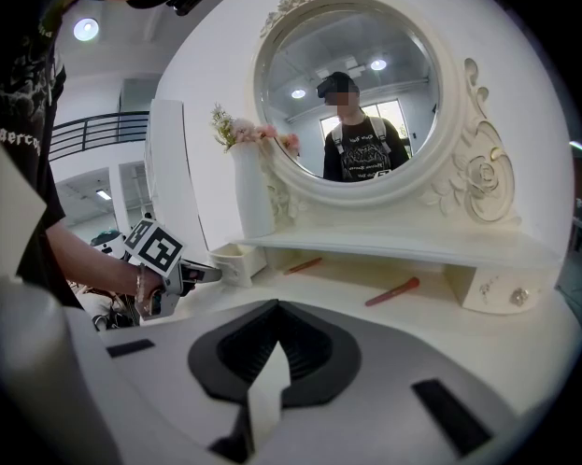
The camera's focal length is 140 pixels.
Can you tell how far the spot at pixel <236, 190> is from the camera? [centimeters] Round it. 33
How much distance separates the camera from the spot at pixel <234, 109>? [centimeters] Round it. 41
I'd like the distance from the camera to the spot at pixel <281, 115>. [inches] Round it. 128
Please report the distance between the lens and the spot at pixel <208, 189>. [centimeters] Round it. 72
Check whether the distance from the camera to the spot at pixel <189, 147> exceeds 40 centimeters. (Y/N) Y
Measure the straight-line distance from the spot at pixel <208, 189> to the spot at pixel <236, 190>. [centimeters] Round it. 53
